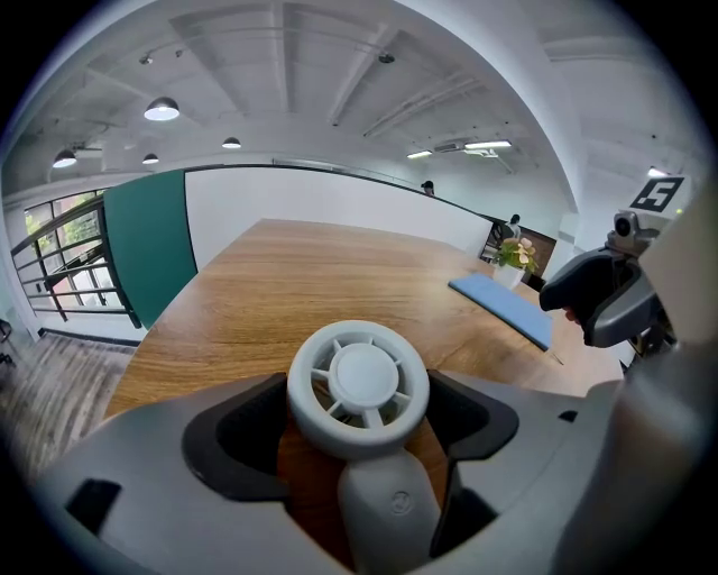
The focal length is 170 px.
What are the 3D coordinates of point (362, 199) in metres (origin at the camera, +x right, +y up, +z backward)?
(0.027, 0.411, -0.720)

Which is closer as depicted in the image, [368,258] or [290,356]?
[290,356]

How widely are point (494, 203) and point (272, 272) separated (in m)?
5.887

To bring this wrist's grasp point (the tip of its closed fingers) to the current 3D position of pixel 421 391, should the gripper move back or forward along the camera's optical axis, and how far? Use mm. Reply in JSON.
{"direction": "back", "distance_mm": 27}

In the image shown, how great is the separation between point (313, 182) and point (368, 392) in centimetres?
75.8

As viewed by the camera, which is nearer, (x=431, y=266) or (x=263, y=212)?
(x=431, y=266)

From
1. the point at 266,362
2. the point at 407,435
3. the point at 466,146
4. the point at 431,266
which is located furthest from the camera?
the point at 466,146

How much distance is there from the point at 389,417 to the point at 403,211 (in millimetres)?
895

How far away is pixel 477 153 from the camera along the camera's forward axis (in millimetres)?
3043

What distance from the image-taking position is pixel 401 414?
73 millimetres

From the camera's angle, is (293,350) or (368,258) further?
(368,258)

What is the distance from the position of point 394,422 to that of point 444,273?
39.1 cm

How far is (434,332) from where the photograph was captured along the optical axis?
0.596 ft

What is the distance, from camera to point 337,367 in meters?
0.085

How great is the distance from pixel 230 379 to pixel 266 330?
0.054 m

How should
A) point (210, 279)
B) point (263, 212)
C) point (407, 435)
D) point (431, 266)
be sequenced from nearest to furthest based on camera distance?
point (407, 435), point (210, 279), point (431, 266), point (263, 212)

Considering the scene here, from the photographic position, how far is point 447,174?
4838 mm

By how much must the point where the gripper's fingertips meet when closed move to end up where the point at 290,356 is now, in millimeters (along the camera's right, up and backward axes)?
(-62, -1, -15)

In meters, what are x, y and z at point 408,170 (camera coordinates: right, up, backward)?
(1.975, 4.542, -5.525)

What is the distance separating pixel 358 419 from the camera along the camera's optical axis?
0.075 m

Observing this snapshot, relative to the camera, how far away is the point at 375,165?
5.193m

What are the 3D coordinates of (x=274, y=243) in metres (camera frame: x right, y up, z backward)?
(-0.195, 0.108, -0.368)

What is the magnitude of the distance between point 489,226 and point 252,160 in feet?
20.820

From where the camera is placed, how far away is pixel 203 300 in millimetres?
156

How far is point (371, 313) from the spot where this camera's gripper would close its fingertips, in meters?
0.089

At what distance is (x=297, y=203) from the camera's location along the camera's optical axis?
2.127 ft

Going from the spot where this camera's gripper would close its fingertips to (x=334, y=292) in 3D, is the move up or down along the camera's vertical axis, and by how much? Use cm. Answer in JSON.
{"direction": "up", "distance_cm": 4.9}
